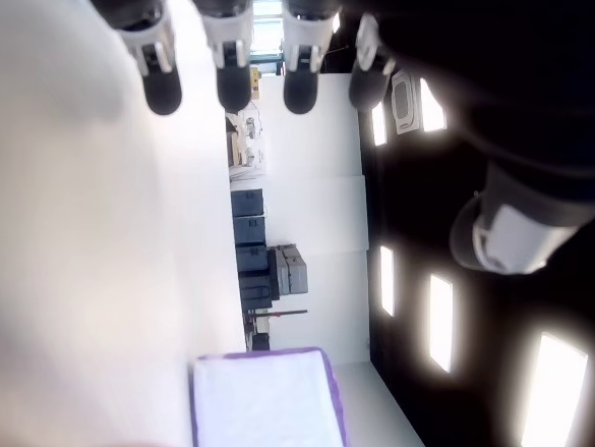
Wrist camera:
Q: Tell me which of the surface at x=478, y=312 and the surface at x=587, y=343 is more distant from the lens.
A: The surface at x=478, y=312
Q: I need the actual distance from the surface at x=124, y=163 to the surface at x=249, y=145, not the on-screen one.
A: 3.26 m
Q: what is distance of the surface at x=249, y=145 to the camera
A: 3.32 m
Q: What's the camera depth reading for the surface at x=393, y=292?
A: 3.32 m
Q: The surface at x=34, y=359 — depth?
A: 0.06 m
